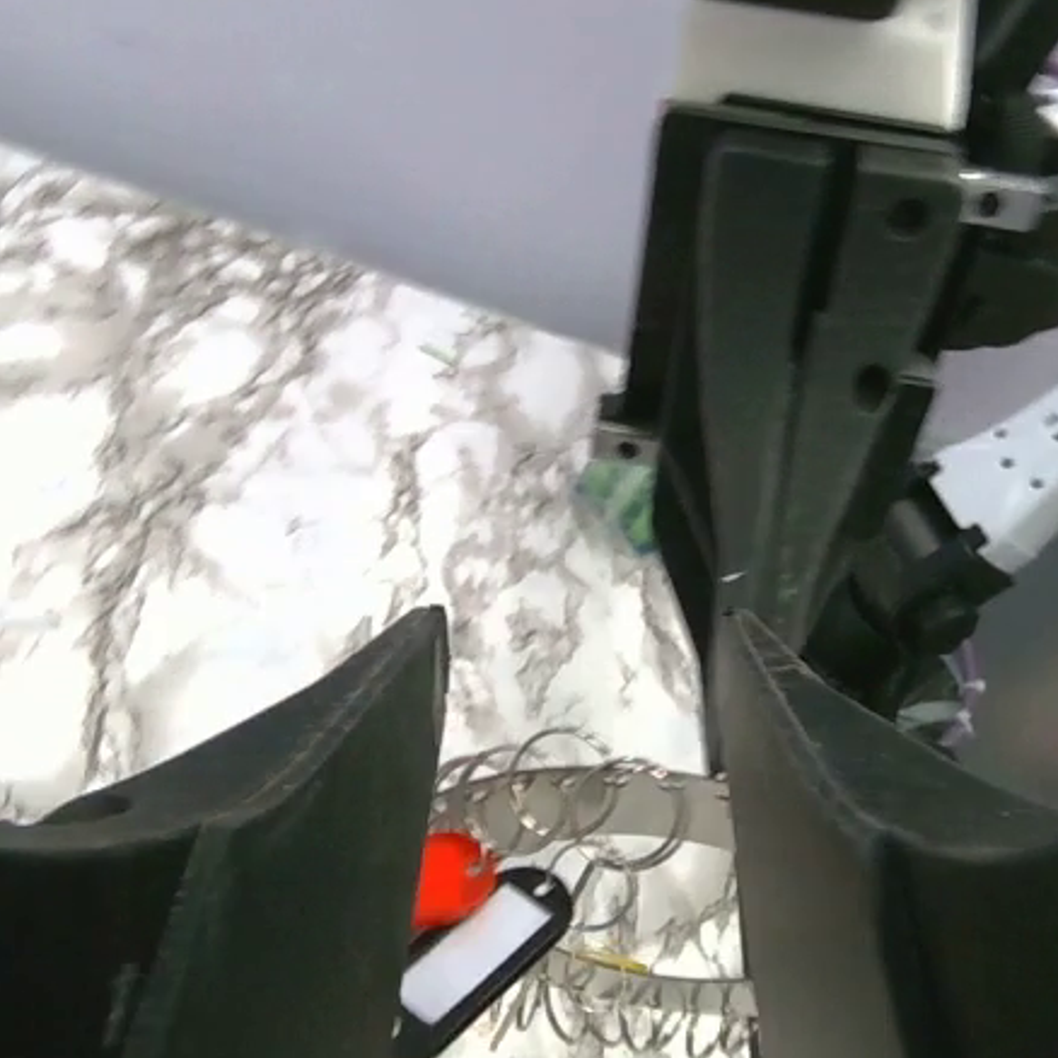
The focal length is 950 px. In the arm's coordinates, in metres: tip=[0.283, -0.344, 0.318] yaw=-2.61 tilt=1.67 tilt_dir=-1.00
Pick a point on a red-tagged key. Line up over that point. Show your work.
Red-tagged key: pixel (455, 887)
Where the gripper would land: (466, 830)
Gap right in the picture ≈ -0.001 m
Gap up in the picture ≈ -0.013 m
Picture right, in the arm's axes = (cos(yaw), sin(yaw)) = (cos(-2.61), sin(-2.61)) = (-0.862, -0.507)
Picture up, in the arm's axes = (-sin(yaw), cos(yaw)) = (0.507, -0.862)
Move = gap right · picture right + gap up · picture up = -0.001 · (-0.862, -0.507) + (-0.013) · (0.507, -0.862) = (-0.006, 0.012) m
New position = tip + move = (0.283, -0.344) + (-0.006, 0.012) = (0.277, -0.332) m
Length of the move = √((-0.006)² + 0.012²) = 0.013 m
Already lined up (within 0.02 m)? 0.013 < 0.02, so yes
